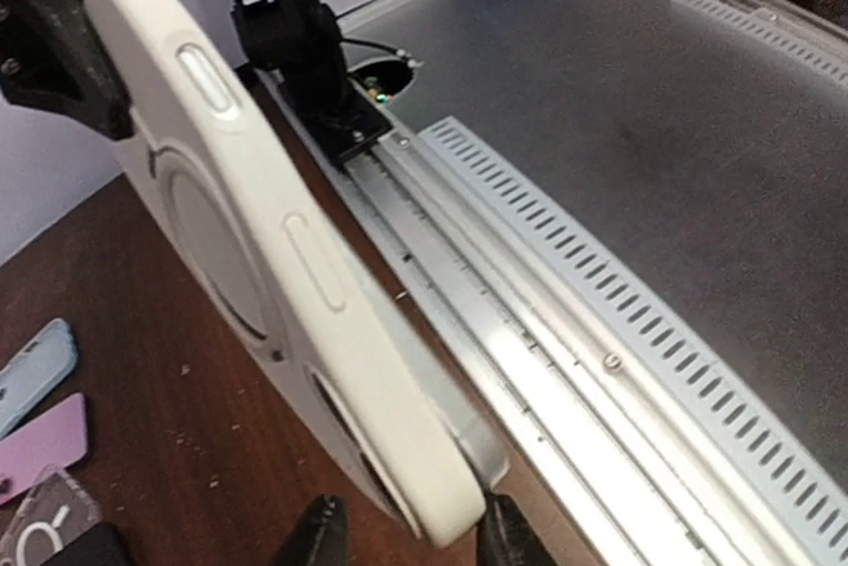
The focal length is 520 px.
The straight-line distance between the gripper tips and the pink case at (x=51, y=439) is 0.43 m.
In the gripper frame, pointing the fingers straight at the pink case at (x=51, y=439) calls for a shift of 0.32 m left and 0.22 m down.
